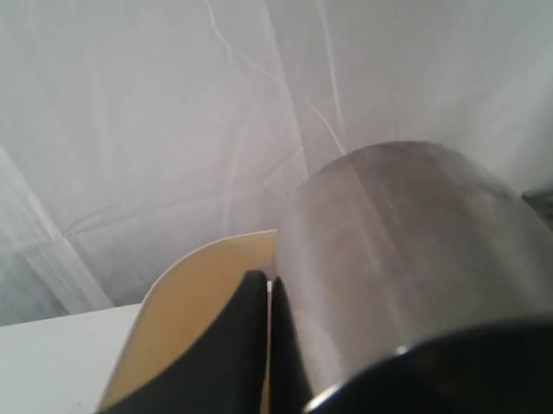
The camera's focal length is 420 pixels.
Question: Find the distance between the point at column 201, row 39 and the camera.
(1) 3 centimetres
(2) 17 centimetres
(3) 36 centimetres
(4) 8 centimetres
Answer: 3

Question: From the camera, how far is the point at column 162, row 375?
(1) 23 centimetres
(2) 13 centimetres
(3) 42 centimetres
(4) 7 centimetres
Answer: 4

Question: How far are the point at column 162, row 375 and the point at column 476, row 53 from each other?
(1) 40 centimetres
(2) 83 centimetres
(3) 361 centimetres
(4) 173 centimetres
Answer: 1

Question: The point at column 51, row 278 from the point at column 520, row 106, distance?
(1) 263 centimetres
(2) 119 centimetres
(3) 54 centimetres
Answer: 3

